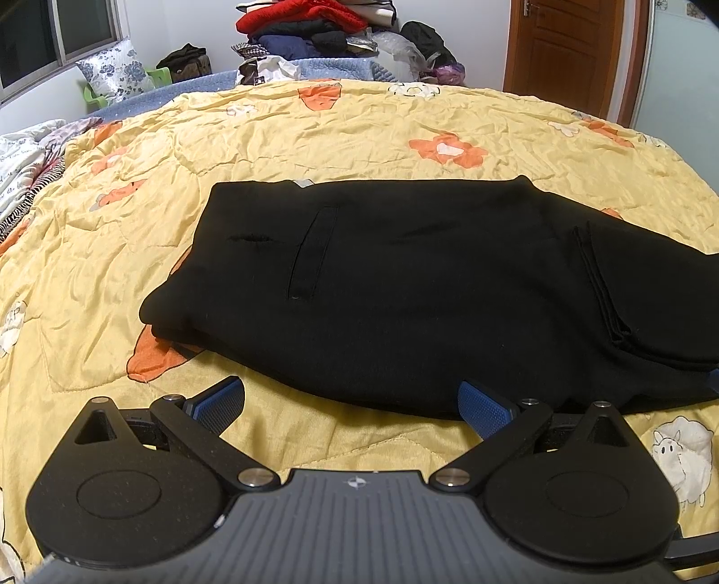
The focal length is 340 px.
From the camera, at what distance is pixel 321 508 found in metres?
0.053

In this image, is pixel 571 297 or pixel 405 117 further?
pixel 405 117

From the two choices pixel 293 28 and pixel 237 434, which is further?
pixel 293 28

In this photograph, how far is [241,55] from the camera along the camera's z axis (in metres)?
1.382

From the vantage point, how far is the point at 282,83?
2.139 feet

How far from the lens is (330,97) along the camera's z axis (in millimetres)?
548

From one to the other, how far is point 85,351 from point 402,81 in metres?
1.999

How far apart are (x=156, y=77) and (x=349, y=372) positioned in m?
2.445

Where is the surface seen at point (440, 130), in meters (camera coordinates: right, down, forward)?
(0.117, -0.236, 0.411)

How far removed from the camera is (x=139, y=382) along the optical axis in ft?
0.591

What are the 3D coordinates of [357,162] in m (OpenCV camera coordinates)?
(0.002, -0.154, 0.349)

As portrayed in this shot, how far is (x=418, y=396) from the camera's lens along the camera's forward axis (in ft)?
0.511

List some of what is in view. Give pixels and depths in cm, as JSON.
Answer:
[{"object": "yellow flowered bedspread", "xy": [315, 135], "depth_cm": 41.0}]

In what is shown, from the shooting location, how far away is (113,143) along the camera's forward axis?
49.7 centimetres

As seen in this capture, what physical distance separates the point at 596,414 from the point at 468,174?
30.0 cm

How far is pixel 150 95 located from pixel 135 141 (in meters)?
0.776

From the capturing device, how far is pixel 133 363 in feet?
0.622
